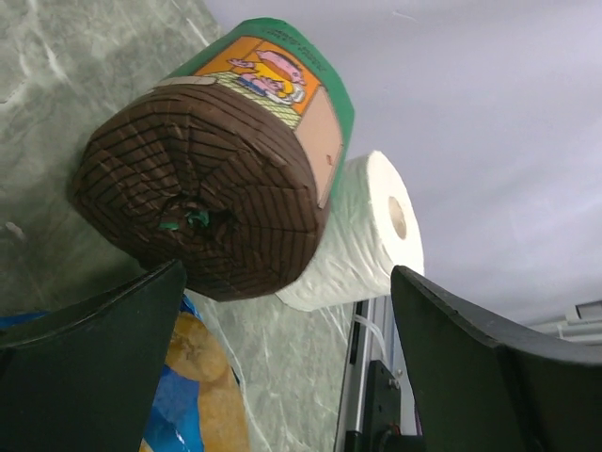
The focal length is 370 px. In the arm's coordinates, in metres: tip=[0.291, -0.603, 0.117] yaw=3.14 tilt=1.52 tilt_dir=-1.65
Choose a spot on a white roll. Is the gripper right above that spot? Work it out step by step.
White roll: pixel (371, 237)
Spot straight below the gripper: (144, 317)
Offset right in the image ≈ 0.084 m
Offset up in the image ≈ 0.060 m
Image right, in the arm's axes = (cos(yaw), sin(yaw)) = (cos(3.14), sin(3.14)) = (-1.000, 0.002)
Image up, in the arm's axes = (-sin(yaw), cos(yaw)) = (-0.002, -1.000)
Move = offset right × image right + offset up × image up = 0.084 × (-1.000, 0.002) + 0.060 × (-0.002, -1.000) = (-0.084, -0.060) m
New position = tip + move = (0.291, -0.603) + (-0.084, -0.060) = (0.207, -0.663) m
Distance to move = √((-0.084)² + (-0.060)²) = 0.103 m
Lined up (within 0.02 m)? 0.103 ≥ 0.02, so no
